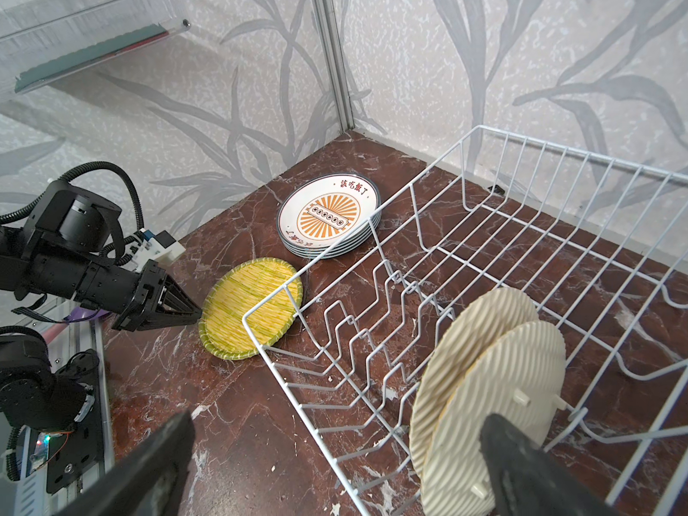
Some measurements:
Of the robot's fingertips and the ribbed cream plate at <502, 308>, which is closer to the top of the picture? the ribbed cream plate at <502, 308>
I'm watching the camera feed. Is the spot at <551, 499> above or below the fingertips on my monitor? below
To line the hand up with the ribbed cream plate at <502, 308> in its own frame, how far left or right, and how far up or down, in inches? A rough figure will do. right: 5, down: 2
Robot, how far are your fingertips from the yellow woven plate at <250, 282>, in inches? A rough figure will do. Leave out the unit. 18
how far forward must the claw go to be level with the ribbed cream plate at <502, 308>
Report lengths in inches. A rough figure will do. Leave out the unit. 5
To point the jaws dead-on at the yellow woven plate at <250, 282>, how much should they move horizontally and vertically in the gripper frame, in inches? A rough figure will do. left: 6, down: 7
